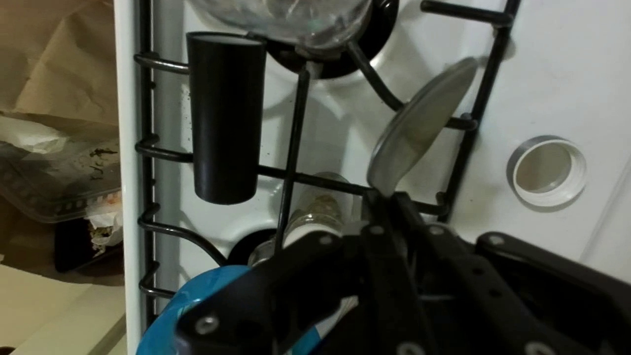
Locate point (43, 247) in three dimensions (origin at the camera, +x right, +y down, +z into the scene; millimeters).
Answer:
(-376, 94, 497)

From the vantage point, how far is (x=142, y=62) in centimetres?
22.6

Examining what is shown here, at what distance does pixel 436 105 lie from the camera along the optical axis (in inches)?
5.77

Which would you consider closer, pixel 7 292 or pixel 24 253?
pixel 24 253

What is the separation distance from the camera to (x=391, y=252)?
10.9 centimetres

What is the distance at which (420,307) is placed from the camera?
0.271 ft

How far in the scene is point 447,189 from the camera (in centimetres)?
25.5

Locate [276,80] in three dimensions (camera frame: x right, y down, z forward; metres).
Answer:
(-0.030, -0.073, 0.265)

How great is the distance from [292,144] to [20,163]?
461mm

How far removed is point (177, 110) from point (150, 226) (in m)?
0.089

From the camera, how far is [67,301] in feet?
2.071

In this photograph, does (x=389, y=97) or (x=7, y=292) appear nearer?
(x=389, y=97)

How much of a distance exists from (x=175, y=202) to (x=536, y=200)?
27.6 centimetres

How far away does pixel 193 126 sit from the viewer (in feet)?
0.664

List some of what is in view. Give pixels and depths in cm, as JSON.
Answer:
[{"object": "metal spoon", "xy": [419, 126], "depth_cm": 15.1}]

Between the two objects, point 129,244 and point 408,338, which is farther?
point 129,244

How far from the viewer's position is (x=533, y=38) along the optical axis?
216 millimetres

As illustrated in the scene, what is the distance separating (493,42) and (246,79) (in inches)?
5.97
